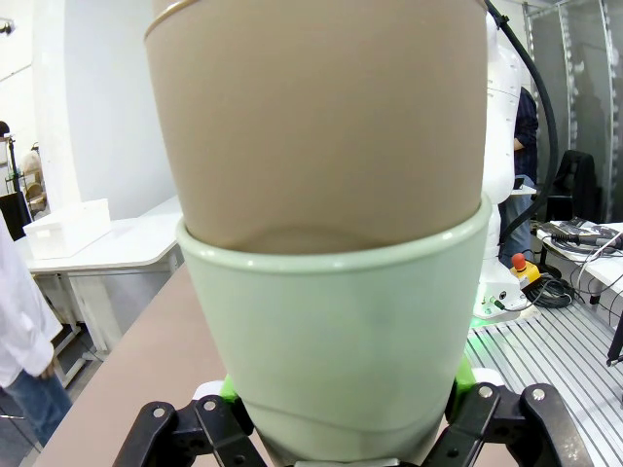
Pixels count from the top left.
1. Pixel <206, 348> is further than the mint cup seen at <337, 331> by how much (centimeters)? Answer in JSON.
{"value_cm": 49.6}
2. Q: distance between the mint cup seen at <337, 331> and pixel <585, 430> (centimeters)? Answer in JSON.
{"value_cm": 65.1}
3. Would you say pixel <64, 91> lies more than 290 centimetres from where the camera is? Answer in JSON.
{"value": false}
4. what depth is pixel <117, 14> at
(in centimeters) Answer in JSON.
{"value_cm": 179.4}
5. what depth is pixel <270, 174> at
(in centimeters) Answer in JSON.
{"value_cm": 6.0}
